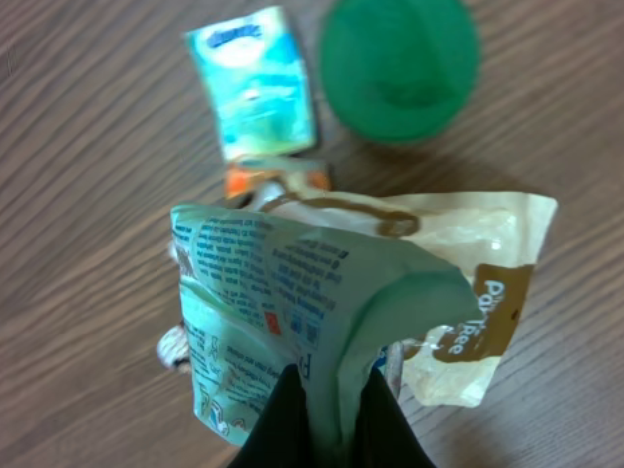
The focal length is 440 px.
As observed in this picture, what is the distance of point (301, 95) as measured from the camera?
22.5 cm

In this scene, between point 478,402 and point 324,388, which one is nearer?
point 324,388

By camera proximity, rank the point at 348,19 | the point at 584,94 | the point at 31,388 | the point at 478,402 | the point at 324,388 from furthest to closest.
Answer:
1. the point at 31,388
2. the point at 478,402
3. the point at 584,94
4. the point at 348,19
5. the point at 324,388

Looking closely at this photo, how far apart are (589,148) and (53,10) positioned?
322 mm

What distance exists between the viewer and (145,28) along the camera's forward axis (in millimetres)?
252

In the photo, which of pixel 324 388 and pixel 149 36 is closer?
pixel 324 388

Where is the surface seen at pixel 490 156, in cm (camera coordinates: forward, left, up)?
(25.6, -10.8, 4.7)

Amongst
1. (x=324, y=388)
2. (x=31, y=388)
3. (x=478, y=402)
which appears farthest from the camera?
(x=31, y=388)

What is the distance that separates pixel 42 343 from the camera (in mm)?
306

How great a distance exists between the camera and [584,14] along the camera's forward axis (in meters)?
0.232

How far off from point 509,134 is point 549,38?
5.8 centimetres

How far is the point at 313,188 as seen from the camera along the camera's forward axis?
0.245 meters

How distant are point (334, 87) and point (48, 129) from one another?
0.624ft

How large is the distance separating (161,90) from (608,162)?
0.272 meters

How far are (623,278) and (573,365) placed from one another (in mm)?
69

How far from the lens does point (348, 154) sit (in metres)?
0.262

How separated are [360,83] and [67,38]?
0.185 m

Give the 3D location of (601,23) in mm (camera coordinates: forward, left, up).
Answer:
(233, -166, 121)

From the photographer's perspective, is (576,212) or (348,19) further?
(576,212)

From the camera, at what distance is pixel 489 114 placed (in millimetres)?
250

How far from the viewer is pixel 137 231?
0.927 ft

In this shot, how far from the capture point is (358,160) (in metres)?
0.262

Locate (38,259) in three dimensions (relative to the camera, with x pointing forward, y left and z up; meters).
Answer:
(0.291, 0.174, -0.016)
